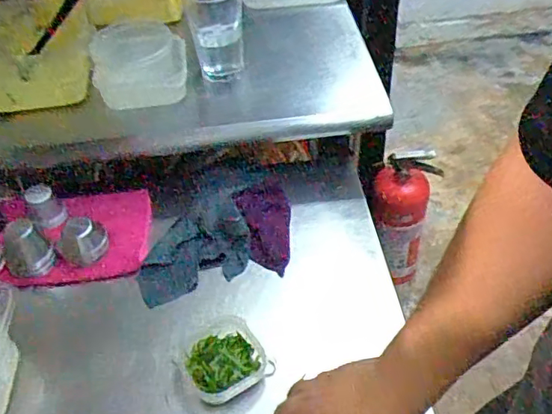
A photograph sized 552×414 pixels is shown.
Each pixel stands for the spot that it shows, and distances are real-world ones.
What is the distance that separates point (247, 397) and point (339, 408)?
0.131 meters

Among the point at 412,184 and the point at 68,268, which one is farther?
the point at 412,184

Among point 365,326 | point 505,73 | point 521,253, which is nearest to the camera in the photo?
point 521,253

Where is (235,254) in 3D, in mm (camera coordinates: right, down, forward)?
(-52, 61, 694)

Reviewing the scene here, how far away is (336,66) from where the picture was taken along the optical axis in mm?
983

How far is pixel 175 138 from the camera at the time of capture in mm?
738

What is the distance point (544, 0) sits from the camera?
2307mm

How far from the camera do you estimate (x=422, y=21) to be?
2.156m

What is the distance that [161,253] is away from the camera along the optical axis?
689 millimetres

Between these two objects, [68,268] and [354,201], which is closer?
[68,268]

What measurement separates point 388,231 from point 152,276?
2.661ft

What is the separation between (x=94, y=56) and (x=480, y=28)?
1.916 m

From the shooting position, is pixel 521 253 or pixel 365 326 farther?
pixel 365 326

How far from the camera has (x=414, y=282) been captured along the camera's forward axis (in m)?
1.582

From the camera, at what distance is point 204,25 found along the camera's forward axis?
0.744 m

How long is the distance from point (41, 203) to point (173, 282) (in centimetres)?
21.3

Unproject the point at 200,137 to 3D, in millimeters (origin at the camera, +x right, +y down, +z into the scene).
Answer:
(-103, -94, 730)

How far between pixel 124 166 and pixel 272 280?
10.28 inches

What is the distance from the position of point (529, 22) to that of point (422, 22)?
458 millimetres

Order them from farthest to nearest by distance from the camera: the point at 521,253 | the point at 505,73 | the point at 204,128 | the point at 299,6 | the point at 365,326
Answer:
the point at 505,73 → the point at 299,6 → the point at 204,128 → the point at 365,326 → the point at 521,253

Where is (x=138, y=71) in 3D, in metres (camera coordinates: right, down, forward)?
(-0.195, -0.193, 0.767)

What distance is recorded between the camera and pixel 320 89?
1.007 m

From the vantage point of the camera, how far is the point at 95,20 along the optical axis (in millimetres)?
834
